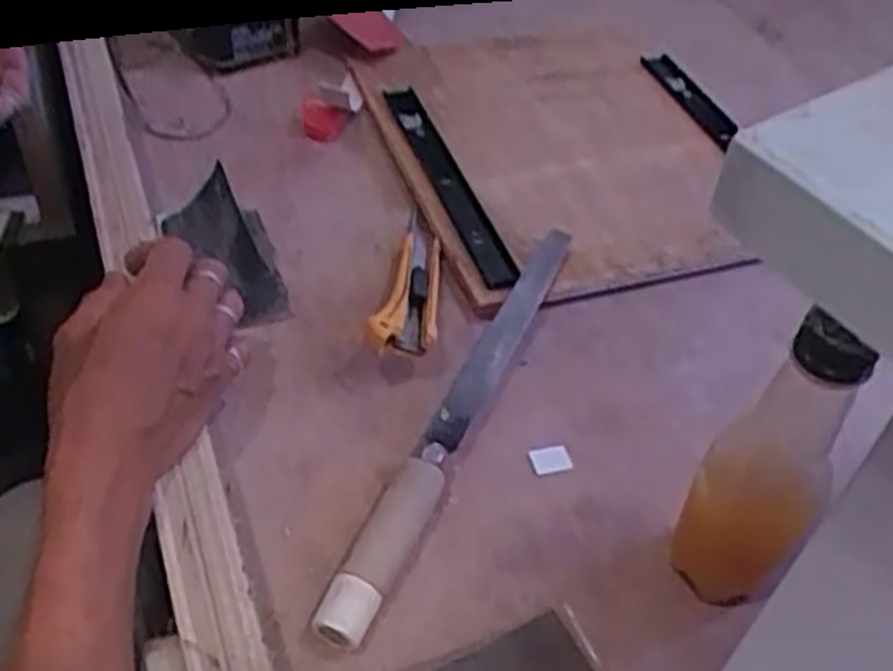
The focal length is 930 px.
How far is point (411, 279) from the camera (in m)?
0.604
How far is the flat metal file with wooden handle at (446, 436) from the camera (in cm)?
55.8
